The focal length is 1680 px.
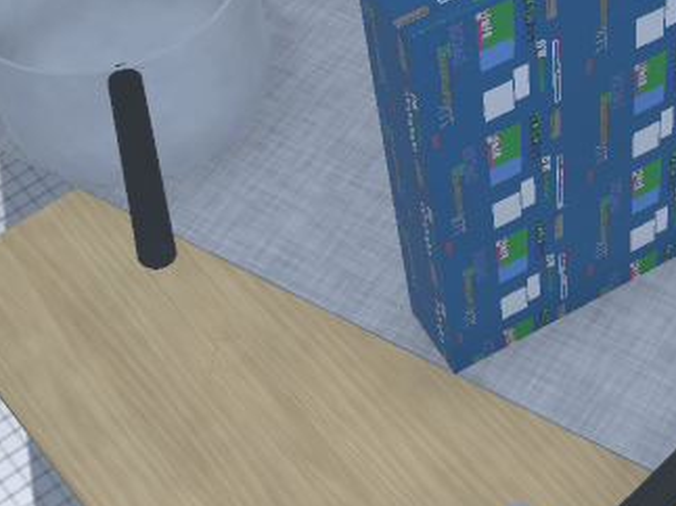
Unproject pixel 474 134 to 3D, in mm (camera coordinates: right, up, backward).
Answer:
(71, 62, -878)

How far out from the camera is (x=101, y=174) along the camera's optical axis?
45.79 inches

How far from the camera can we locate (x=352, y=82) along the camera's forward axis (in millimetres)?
1199

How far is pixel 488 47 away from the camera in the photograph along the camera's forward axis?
0.832 m

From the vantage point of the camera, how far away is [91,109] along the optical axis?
1.104 meters

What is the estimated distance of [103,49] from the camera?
4.073 feet

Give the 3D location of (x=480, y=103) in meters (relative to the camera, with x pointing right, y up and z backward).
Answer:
(0.073, 0.077, -0.862)

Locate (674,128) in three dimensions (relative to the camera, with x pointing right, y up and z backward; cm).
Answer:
(19.6, 7.3, -96.7)

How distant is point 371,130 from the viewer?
1171 millimetres

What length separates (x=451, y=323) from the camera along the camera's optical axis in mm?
1001

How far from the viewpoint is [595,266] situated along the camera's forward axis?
3.397 feet

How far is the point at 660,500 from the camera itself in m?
0.951

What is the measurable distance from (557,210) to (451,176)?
0.101m
